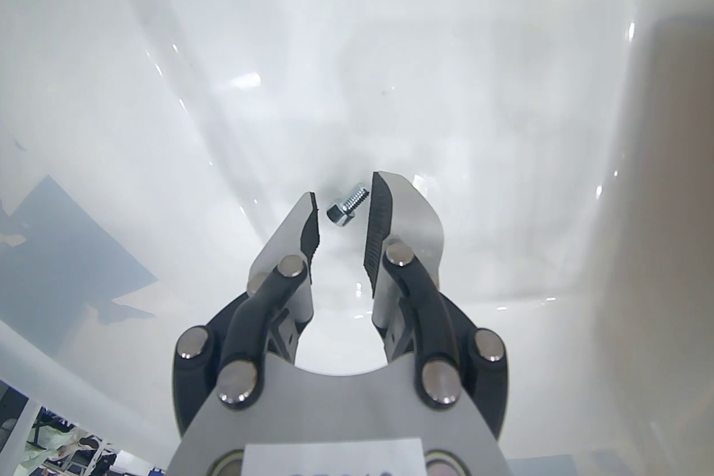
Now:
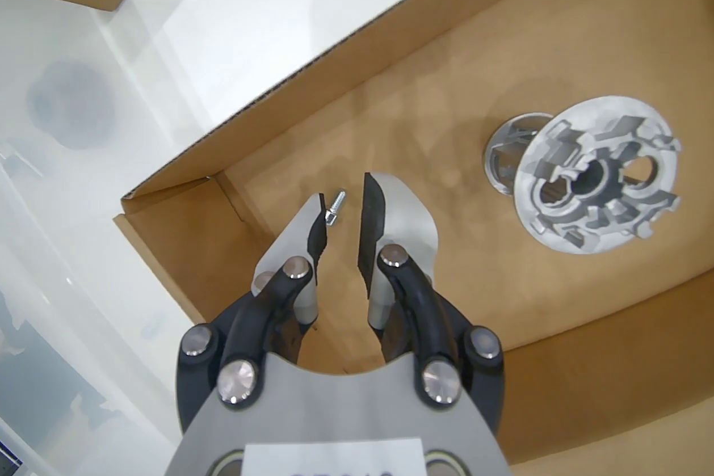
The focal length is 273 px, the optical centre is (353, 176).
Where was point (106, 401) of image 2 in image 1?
hidden
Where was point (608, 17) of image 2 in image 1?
out of view
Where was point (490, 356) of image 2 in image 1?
on the gripper
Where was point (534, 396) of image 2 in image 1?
out of view
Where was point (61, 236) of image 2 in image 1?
[222, 103]
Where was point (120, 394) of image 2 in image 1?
hidden
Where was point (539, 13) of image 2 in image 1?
out of view
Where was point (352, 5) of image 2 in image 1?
out of view
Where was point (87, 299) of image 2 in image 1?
[240, 212]
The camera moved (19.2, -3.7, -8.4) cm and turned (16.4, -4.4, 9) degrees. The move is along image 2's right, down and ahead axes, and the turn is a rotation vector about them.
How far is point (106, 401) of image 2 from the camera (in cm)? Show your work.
In image 1: hidden, so can't triangulate
Estimated depth: about 27.2 cm
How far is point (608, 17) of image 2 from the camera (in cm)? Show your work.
In image 1: out of view, so can't triangulate
Estimated depth: about 12.0 cm
